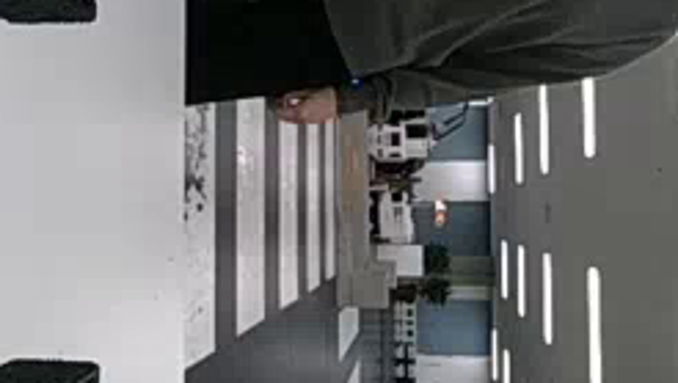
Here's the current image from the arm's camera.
In this picture, how far from the camera is the spot at pixel [9, 249] (m)?
Answer:
0.36 m
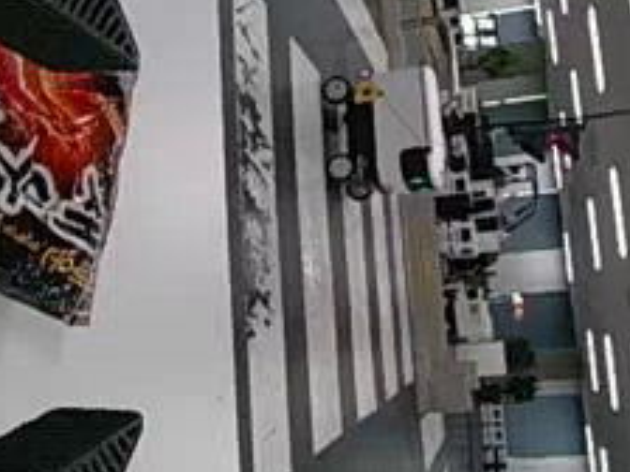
In this picture, how far from the camera is the spot at pixel [18, 389] (m)?
Answer:
0.35 m
